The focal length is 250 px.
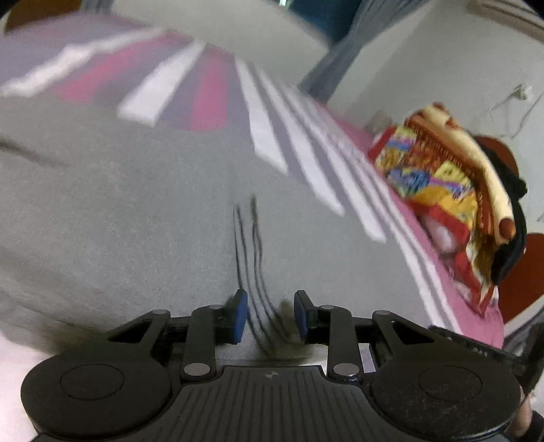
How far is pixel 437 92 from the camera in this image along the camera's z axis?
1.255 m

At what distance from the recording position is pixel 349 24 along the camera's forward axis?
56.91 inches

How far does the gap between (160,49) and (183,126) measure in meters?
0.461

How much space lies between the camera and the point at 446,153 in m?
0.696

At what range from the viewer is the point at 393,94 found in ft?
5.278

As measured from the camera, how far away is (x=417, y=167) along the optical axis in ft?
2.504

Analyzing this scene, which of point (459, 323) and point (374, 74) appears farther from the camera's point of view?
point (374, 74)

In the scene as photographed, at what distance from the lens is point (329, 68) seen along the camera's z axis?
162.7 centimetres

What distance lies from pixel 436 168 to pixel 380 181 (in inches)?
9.28

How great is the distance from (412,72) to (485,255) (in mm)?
1636

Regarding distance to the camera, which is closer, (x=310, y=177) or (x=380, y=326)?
(x=380, y=326)

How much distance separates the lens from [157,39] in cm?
56.6

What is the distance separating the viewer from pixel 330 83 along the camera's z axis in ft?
5.674

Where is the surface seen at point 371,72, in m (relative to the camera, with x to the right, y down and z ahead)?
(0.871, -1.403, 1.766)

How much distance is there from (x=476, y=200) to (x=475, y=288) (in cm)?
26.9

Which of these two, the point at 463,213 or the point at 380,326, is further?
the point at 463,213

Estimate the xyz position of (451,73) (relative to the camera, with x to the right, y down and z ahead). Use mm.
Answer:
(1232, -1096, 1139)

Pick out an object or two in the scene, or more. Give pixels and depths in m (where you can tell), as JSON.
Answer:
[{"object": "pillow", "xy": [452, 190], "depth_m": 0.641}, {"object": "grey pants", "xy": [119, 211]}]
